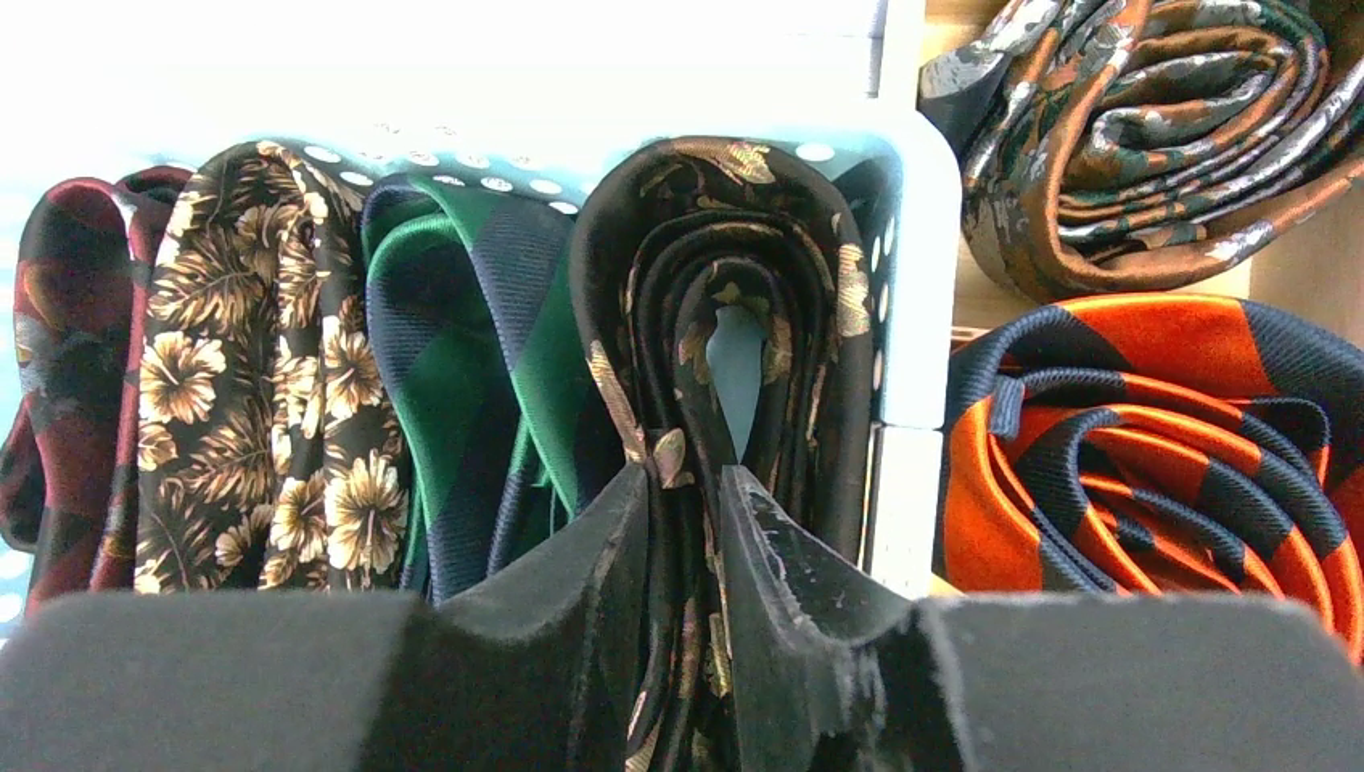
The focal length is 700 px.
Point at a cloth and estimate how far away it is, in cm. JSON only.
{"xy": [272, 454], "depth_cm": 19.8}
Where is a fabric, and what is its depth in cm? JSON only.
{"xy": [1162, 143], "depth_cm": 17.4}
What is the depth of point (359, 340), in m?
0.176
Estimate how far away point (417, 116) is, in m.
0.160
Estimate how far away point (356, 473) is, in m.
0.176
